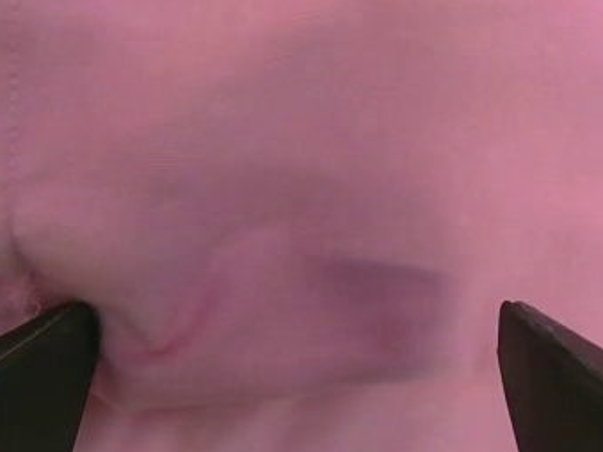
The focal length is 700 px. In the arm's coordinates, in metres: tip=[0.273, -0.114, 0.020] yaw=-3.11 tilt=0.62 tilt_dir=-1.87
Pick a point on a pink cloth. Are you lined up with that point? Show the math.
Pink cloth: pixel (287, 109)
Going straight down, the gripper lands at: (283, 296)
Gap right in the picture ~ 0.000 m
Gap up in the picture ~ 0.044 m
Picture right, in the arm's axes = (cos(yaw), sin(yaw)) = (cos(-3.11), sin(-3.11)) = (-1.000, -0.032)
Picture up, in the arm's axes = (-sin(yaw), cos(yaw)) = (0.032, -1.000)
Move = gap right * picture right + gap up * picture up = 0.000 * (-1.000, -0.032) + 0.044 * (0.032, -1.000) = (0.001, -0.044) m
New position = tip + move = (0.273, -0.114) + (0.001, -0.044) = (0.274, -0.158) m
Distance to move = sqrt(0.001**2 + (-0.044)**2) = 0.044 m
Lined up (within 0.02 m)? 0.044 >= 0.02, so no
